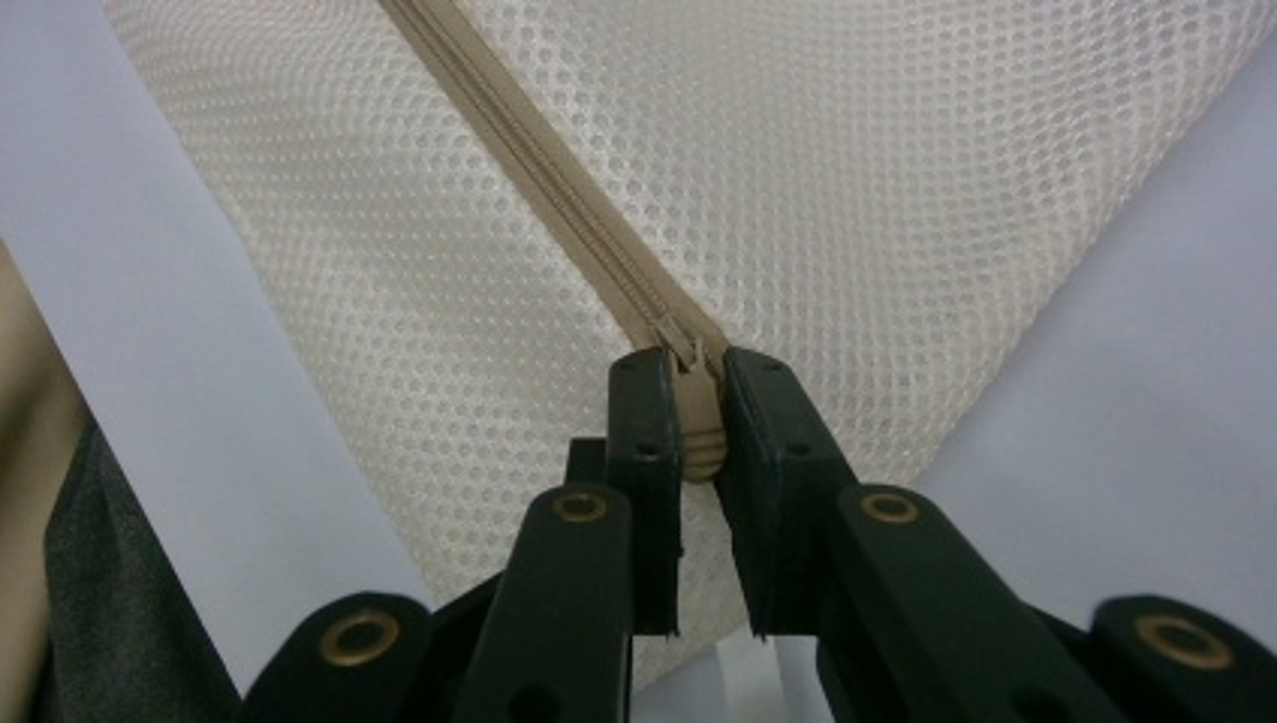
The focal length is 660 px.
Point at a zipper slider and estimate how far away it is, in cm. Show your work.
Position in the image: (697, 408)
Endpoints: (680, 326), (712, 480)
Apparent size = sqrt((712 - 680)^2 + (480 - 326)^2) = 157 px
Actual size: about 2.4 cm
Distance from the camera = focal length * actual size / apparent size = 660 * 2.4 / 157 = 10.1 cm
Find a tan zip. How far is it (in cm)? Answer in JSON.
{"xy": [664, 320], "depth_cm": 10.2}
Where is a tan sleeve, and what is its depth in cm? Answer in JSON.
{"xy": [40, 408], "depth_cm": 21.0}
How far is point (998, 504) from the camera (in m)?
0.128
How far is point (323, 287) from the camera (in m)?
0.140
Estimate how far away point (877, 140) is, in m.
0.142
